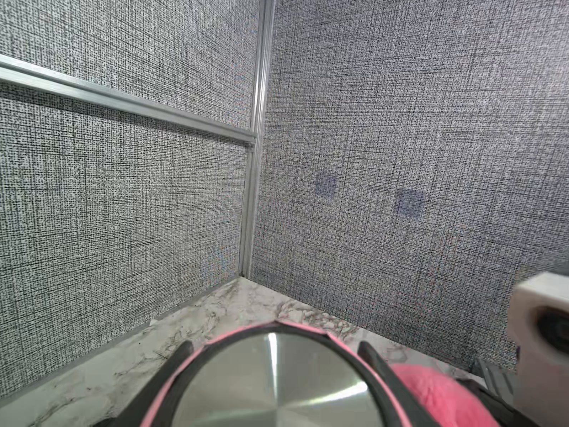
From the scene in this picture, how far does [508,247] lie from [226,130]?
0.754 m

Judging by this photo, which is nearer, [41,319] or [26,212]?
[26,212]

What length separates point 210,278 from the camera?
0.780 metres

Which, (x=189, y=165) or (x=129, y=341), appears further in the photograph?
(x=189, y=165)

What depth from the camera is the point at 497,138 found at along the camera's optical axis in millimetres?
566

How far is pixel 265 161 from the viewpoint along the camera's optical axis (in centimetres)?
83.3

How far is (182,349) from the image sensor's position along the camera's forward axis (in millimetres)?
87

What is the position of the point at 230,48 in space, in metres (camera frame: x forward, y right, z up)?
(0.680, -0.157, 0.441)

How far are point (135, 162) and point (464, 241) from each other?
789 millimetres

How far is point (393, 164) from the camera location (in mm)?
661

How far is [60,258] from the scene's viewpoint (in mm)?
412

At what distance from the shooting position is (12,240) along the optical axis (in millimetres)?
352

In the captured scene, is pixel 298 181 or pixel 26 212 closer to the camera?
pixel 26 212

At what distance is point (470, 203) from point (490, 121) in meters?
0.173

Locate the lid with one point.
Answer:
(276, 384)

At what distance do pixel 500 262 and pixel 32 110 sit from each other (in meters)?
0.957

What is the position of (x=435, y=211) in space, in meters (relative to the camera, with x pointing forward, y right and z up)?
(0.629, 0.380, 0.004)

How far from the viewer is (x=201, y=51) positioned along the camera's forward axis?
1.956ft
